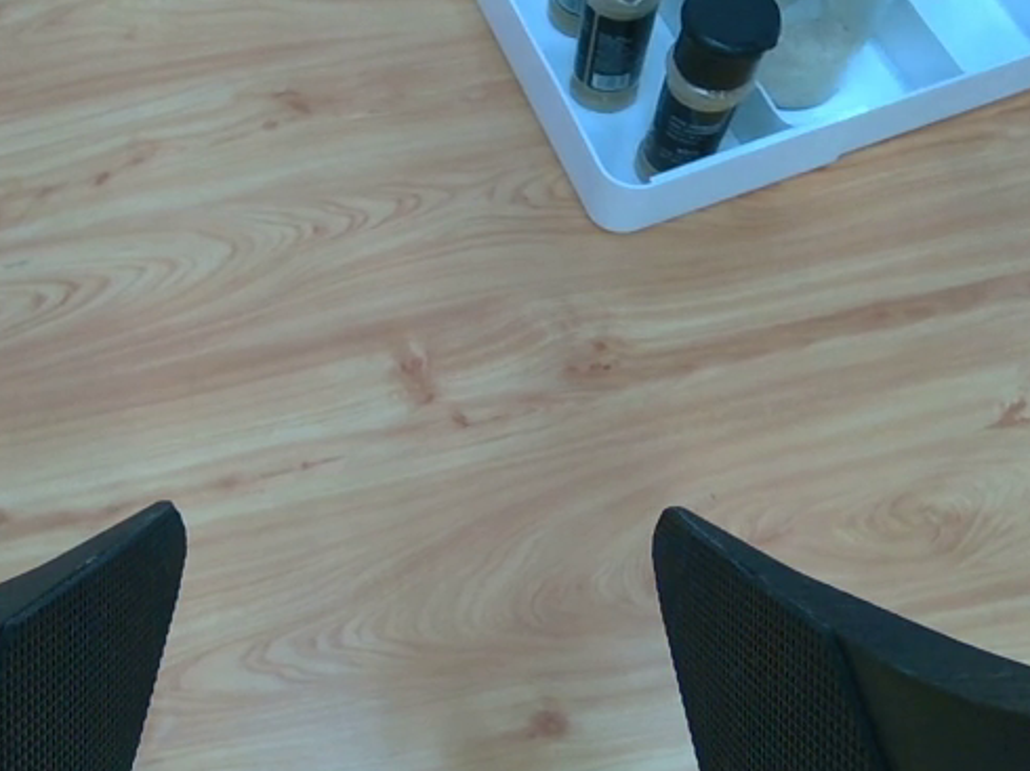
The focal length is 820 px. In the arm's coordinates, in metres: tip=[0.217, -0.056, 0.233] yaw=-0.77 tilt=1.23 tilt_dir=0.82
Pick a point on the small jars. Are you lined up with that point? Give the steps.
Small jars: at (705, 72)
Where the gripper would land if lowered straight down: (450, 645)
Offset right in the image ≈ 0.112 m
Offset up in the image ≈ 0.225 m
Image right, in the arm's axes = (cos(yaw), sin(yaw)) = (cos(-0.77), sin(-0.77)) = (0.718, -0.696)
Image up, in the arm's axes = (-sin(yaw), cos(yaw)) = (0.696, 0.718)
Move = offset right · image right + offset up · image up = 0.112 · (0.718, -0.696) + 0.225 · (0.696, 0.718) = (0.237, 0.084) m
New position = tip + move = (0.217, -0.056) + (0.237, 0.084) = (0.454, 0.028) m
Distance to move = √(0.237² + 0.084²) = 0.251 m
Lined up (within 0.02 m)? 0.251 ≥ 0.02, so no
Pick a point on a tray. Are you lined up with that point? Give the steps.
Tray: at (642, 209)
Where the gripper would land if lowered straight down: (450, 645)
Offset right in the image ≈ 0.096 m
Offset up in the image ≈ 0.204 m
Image right, in the arm's axes = (cos(yaw), sin(yaw)) = (cos(-0.77), sin(-0.77)) = (0.718, -0.696)
Image up, in the arm's axes = (-sin(yaw), cos(yaw)) = (0.696, 0.718)
Move = offset right · image right + offset up · image up = 0.096 · (0.718, -0.696) + 0.204 · (0.696, 0.718) = (0.211, 0.080) m
New position = tip + move = (0.217, -0.056) + (0.211, 0.080) = (0.428, 0.024) m
Distance to move = √(0.211² + 0.080²) = 0.226 m
Lined up (within 0.02 m)? 0.226 ≥ 0.02, so no
